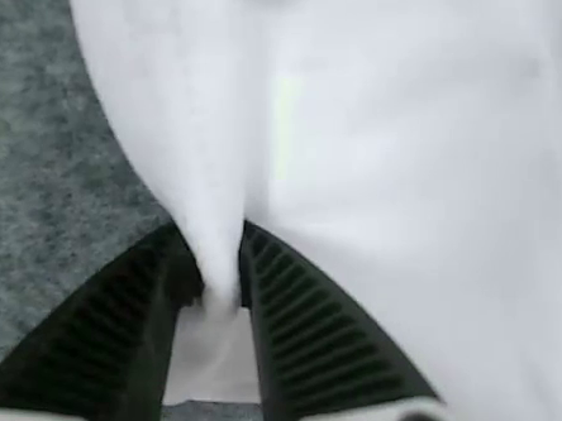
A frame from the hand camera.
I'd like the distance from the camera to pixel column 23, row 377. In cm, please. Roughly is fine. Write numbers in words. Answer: nine centimetres
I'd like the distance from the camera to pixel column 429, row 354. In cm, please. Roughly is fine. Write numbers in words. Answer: fourteen centimetres
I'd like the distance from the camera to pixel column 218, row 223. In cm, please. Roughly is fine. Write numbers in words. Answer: eleven centimetres
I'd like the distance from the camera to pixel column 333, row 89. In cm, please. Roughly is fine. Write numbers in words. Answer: ten centimetres
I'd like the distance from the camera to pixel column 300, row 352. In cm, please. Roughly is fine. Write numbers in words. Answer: nine centimetres
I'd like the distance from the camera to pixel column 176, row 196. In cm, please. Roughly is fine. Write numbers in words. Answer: eleven centimetres
